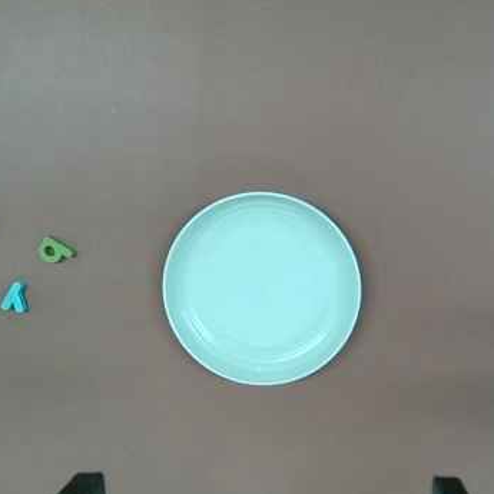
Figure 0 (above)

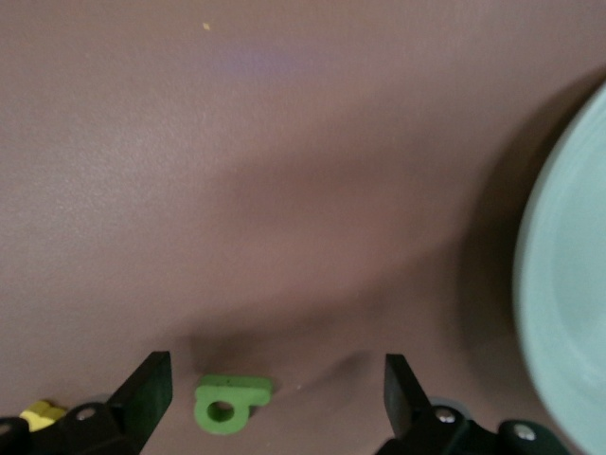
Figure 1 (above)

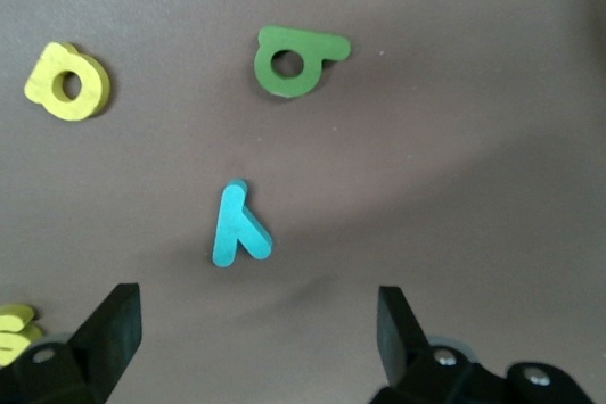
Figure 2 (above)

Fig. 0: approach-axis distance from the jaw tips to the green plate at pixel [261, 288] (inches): 16.4
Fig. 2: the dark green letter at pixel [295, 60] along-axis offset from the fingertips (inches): 0.3
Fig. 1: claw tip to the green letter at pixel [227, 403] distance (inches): 1.2
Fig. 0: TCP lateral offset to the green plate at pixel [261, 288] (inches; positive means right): -1.4
